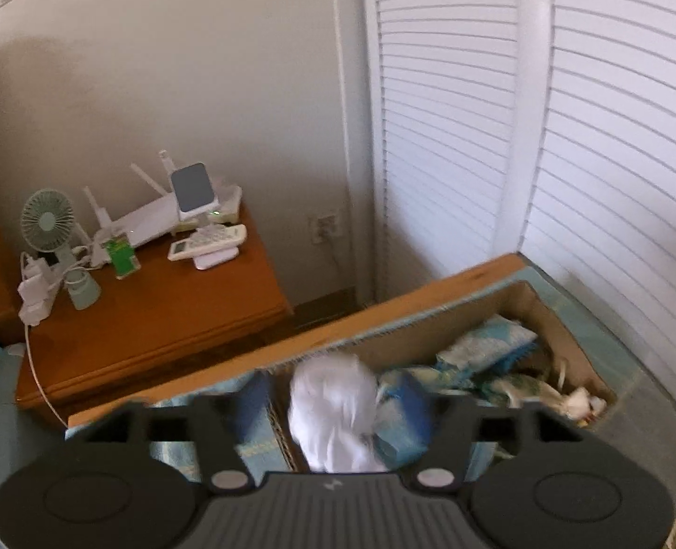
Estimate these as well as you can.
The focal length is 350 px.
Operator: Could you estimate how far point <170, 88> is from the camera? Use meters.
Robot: 0.57
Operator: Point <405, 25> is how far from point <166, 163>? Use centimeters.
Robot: 51
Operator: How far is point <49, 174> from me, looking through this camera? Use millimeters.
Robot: 527
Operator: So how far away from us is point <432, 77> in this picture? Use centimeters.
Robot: 52
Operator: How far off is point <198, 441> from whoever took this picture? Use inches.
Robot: 3
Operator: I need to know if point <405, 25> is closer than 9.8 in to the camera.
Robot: no
